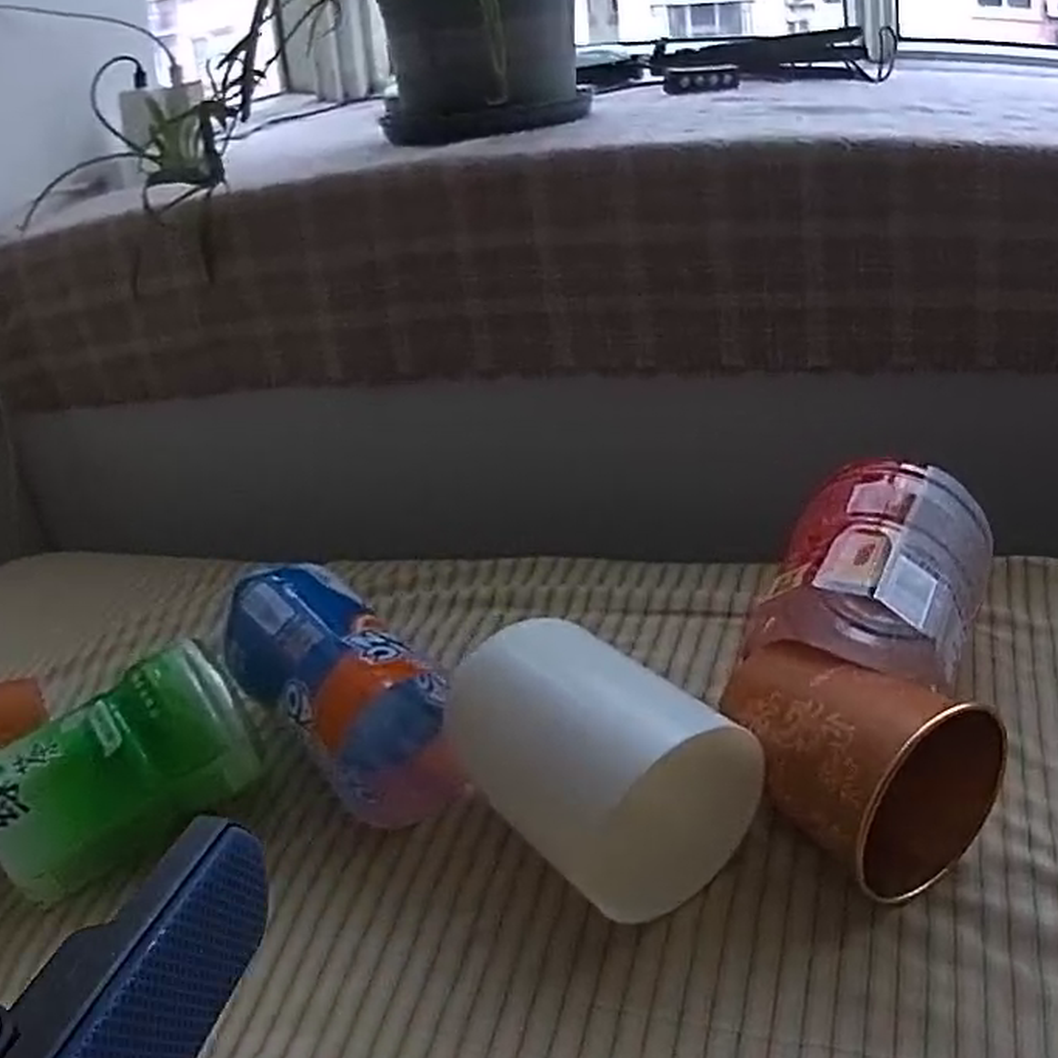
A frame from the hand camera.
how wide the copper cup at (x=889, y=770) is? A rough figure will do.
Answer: 6 centimetres
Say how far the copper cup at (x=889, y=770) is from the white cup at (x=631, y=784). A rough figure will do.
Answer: 7 centimetres
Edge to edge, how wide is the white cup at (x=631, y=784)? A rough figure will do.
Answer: 7 centimetres
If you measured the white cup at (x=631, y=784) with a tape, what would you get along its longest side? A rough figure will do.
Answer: 11 centimetres
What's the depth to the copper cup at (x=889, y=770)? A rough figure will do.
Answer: 27 centimetres
